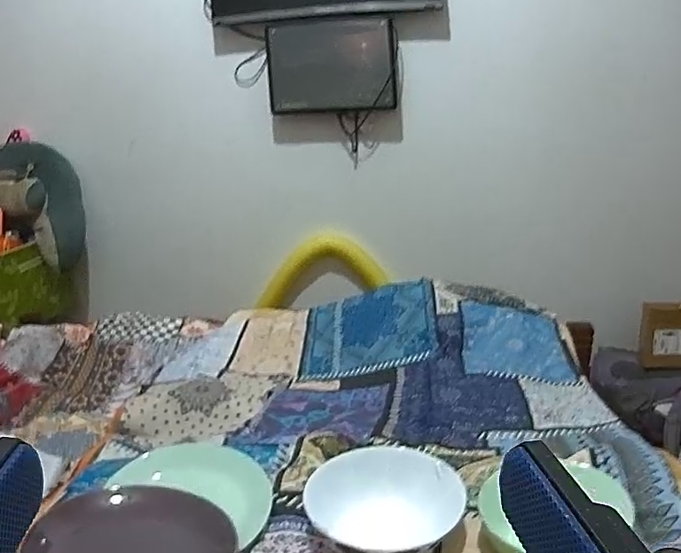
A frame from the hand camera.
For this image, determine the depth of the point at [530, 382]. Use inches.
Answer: Its depth is about 31 in.
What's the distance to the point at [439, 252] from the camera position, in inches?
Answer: Looks like 70 in.
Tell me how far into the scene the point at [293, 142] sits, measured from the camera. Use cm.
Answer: The depth is 174 cm.
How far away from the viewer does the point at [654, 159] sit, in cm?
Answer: That's 160 cm.
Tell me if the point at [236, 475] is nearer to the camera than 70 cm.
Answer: Yes
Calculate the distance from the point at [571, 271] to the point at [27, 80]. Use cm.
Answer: About 210 cm.
